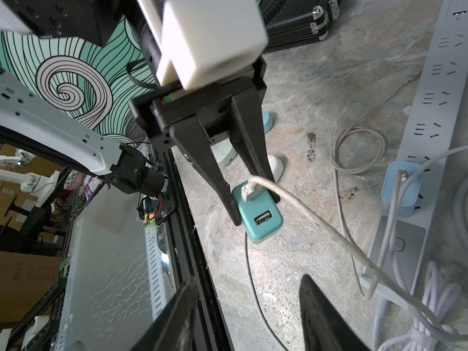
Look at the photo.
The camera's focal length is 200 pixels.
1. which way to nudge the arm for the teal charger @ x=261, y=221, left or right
right
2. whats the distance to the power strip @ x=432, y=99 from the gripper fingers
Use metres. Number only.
0.312
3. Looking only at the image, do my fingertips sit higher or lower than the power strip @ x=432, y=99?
lower
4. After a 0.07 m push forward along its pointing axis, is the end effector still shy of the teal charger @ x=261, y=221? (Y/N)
N
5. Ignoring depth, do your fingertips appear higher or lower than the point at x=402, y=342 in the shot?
higher
